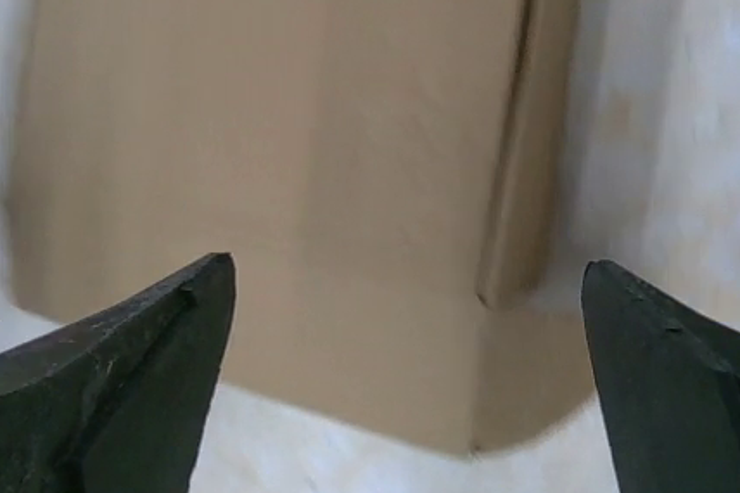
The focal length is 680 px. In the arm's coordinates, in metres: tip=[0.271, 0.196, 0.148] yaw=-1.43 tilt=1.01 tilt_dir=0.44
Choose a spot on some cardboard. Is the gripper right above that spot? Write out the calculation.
Cardboard: at (305, 23)
Where the gripper would land: (520, 264)
Error right in the picture ≈ -0.081 m
Error up in the picture ≈ 0.092 m
Picture right, in the arm's axes = (cos(yaw), sin(yaw)) = (cos(-1.43), sin(-1.43)) = (0.140, -0.990)
Picture up, in the arm's axes = (-sin(yaw), cos(yaw)) = (0.990, 0.140)
Move = error right * picture right + error up * picture up = -0.081 * (0.140, -0.990) + 0.092 * (0.990, 0.140) = (0.080, 0.093) m
New position = tip + move = (0.271, 0.196) + (0.080, 0.093) = (0.351, 0.289) m
Length of the move = sqrt(0.080^2 + 0.093^2) = 0.123 m
Lined up (within 0.02 m)? 0.123 >= 0.02, so no
